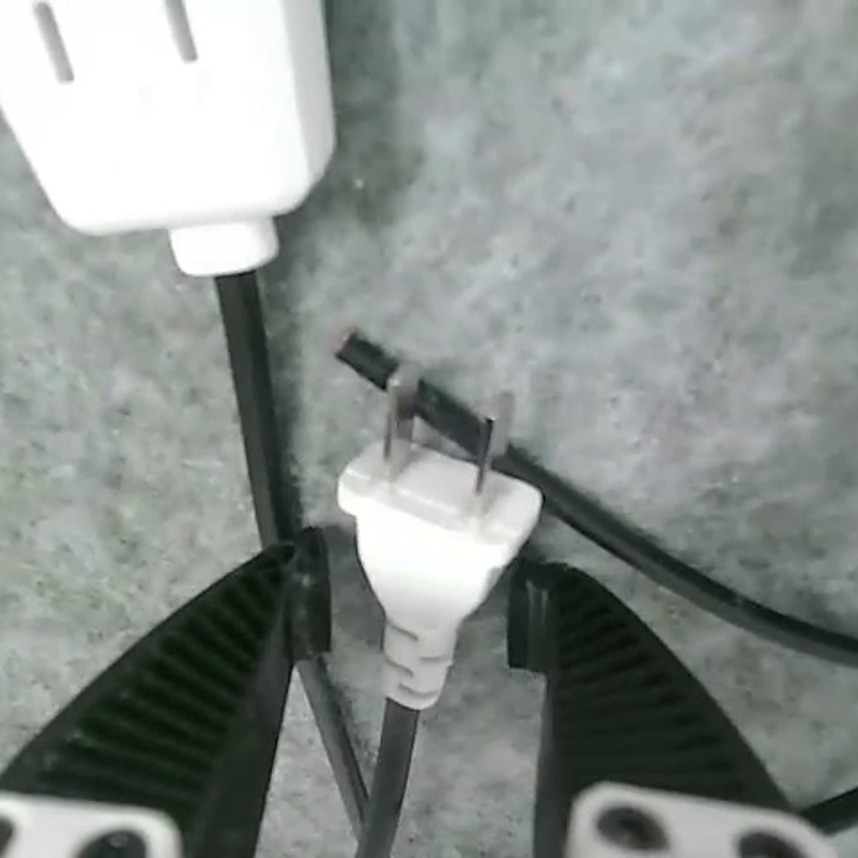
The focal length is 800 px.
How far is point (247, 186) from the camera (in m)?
0.080
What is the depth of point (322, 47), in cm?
7.9
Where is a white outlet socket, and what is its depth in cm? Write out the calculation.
Location: (147, 109)
Edges: (16, 138), (335, 138)
Apparent span = 335 - 16 = 319 px
Physical span ≈ 3.1 cm
Distance = focal length × physical span / apparent span = 800 × 3.1 / 319 = 7.8 cm
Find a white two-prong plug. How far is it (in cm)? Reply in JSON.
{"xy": [433, 519], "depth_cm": 10.7}
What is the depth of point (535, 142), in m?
0.087
